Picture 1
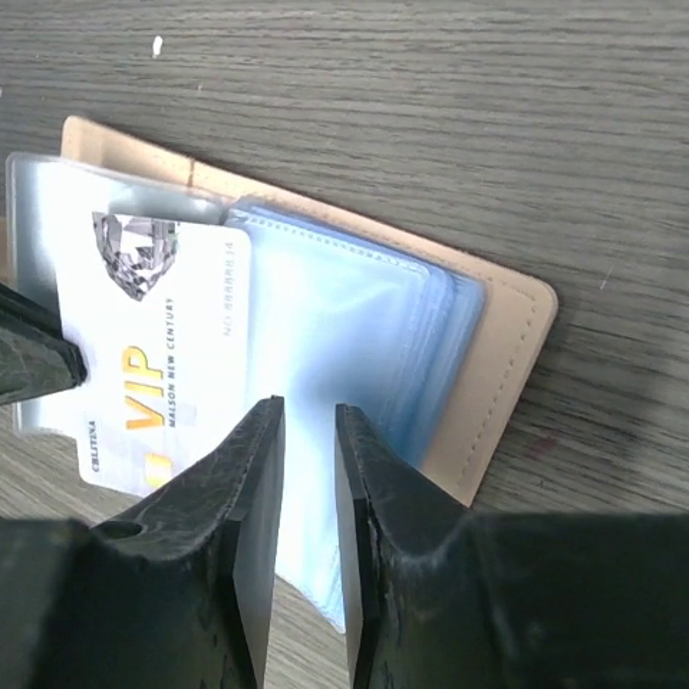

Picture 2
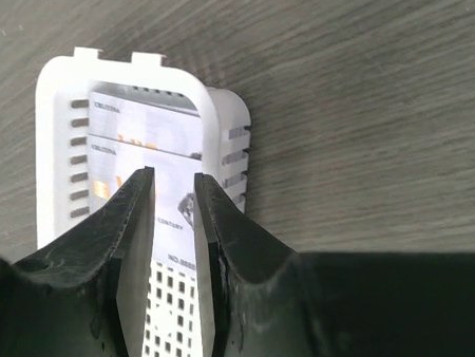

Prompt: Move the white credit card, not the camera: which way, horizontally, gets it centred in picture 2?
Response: Right

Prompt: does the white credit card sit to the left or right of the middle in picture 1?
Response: Left

